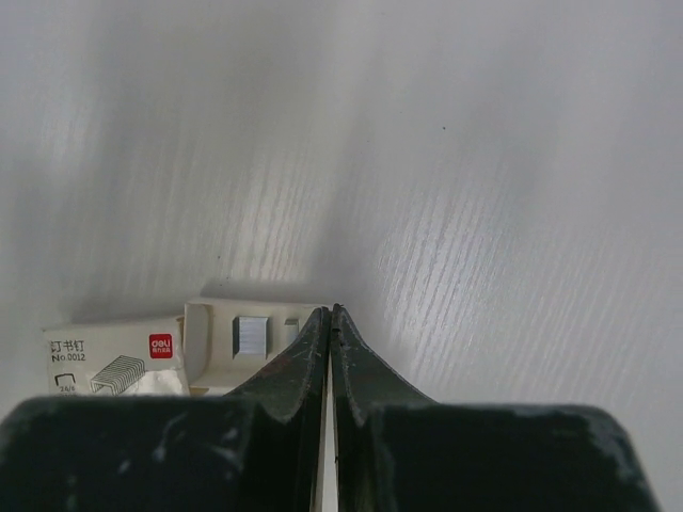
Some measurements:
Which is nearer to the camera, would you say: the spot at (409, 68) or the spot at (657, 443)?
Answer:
spot at (409, 68)
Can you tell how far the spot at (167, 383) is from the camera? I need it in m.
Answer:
0.144
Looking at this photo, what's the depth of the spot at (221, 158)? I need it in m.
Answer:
0.149
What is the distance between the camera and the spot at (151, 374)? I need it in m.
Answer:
0.144
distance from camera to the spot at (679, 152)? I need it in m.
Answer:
0.147
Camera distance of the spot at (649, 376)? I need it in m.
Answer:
0.162
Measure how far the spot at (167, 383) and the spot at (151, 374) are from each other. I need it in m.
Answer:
0.006
